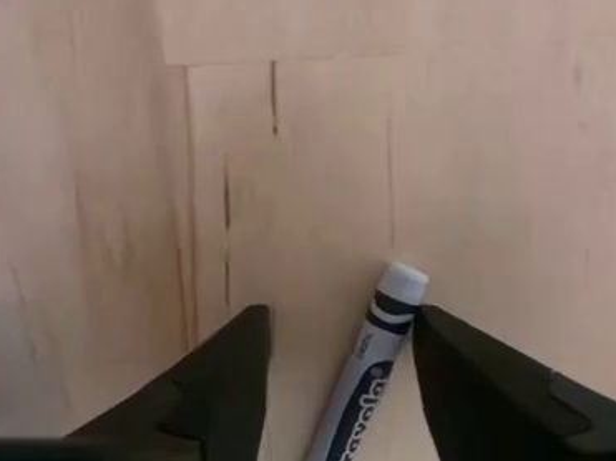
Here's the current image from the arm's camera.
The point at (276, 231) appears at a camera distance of 10.0 cm.
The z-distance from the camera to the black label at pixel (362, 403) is 10.3 cm.
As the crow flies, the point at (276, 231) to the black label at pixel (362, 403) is 3.7 cm.
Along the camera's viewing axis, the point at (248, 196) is 9.9 cm out.
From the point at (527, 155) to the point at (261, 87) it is 5.1 cm.
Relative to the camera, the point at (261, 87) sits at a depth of 9.6 cm.
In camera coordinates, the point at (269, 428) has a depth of 10.6 cm.
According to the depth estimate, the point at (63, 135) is 9.5 cm from the camera.
